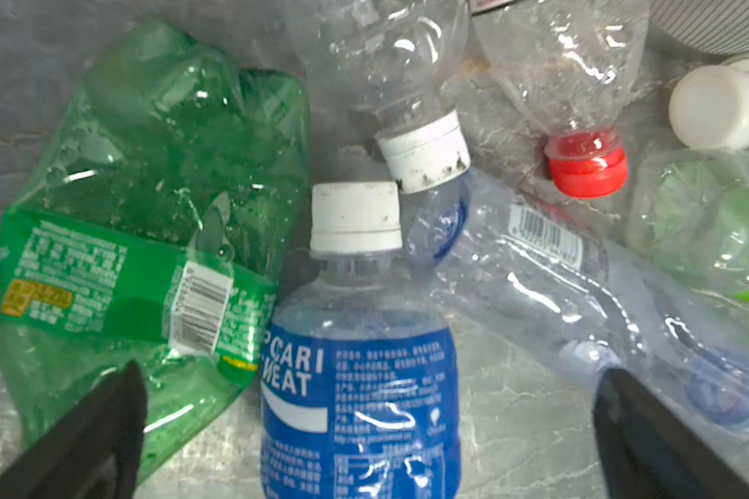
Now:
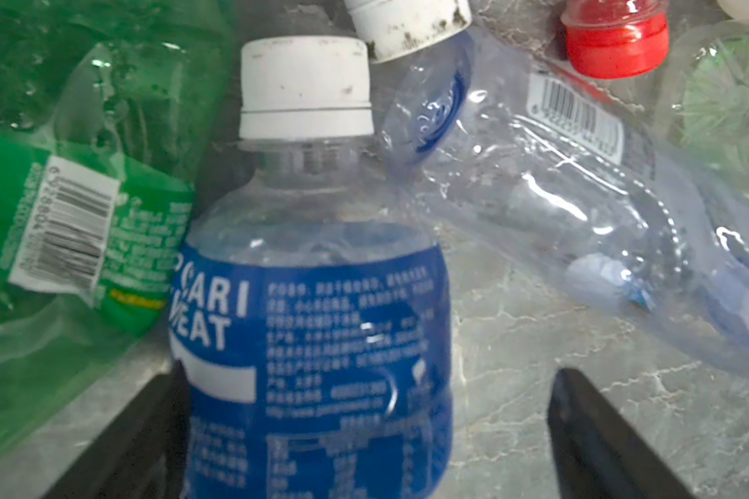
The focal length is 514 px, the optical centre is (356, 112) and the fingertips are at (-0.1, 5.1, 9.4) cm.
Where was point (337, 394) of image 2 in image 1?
[380, 428]
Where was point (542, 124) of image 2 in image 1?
[520, 241]
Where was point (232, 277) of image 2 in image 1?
[312, 346]
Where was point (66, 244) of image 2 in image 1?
[196, 323]
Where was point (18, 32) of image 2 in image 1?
[177, 183]
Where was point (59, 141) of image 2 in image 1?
[197, 252]
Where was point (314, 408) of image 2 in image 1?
[365, 437]
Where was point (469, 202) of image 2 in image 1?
[471, 296]
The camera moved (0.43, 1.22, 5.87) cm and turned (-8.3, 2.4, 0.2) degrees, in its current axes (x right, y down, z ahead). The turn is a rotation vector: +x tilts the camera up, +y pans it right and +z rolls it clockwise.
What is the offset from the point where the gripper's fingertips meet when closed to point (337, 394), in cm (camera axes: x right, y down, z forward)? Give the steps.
Same point in image 1: (380, 428)
Lens distortion: small, but non-square pixels can throw off triangulation
Depth ≈ 9.4 cm
Right of the camera ≈ -0.4 cm
Down from the camera ≈ 4.8 cm
From the fingertips = (right, down, depth) − fingertips = (-0.4, 4.8, 9.4) − (-0.1, 5.1, 9.4) = (-0.3, -0.3, 0.0) cm
Would closing now pinch that exact spot? yes
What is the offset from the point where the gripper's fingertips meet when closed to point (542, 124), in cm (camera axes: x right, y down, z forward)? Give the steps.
Same point in image 1: (520, 241)
Lens distortion: small
With the camera's turn undone = (520, 241) rotated by (8.3, -2.4, -0.2) degrees = (493, 163)
Disparity in x = 493 − 542 = -49 px
Pixels from centre = 493 − 356 = 137 px
Depth = (focal length × move right − pixels from centre × move ahead) ÷ disparity = (514 × 0.43 − 137 × 5.87) ÷ (-49) = (221.02 − 804.19) ÷ (-49) = -583.17 ÷ (-49) = 11.9 cm
Right of the camera = (x − centre x) × depth ÷ focal length = (542 − 356) × 11.9 ÷ 514 = 4.3 cm
Down from the camera = (y − centre y) × depth ÷ focal length = (124 − 112) × 11.9 ÷ 514 = 0.3 cm
From the fingertips = (right, down, depth) − fingertips = (4.3, 0.3, 11.9) − (-0.1, 5.1, 9.4) = (4.4, -4.8, 2.5) cm
Would closing now pinch that exact spot? no
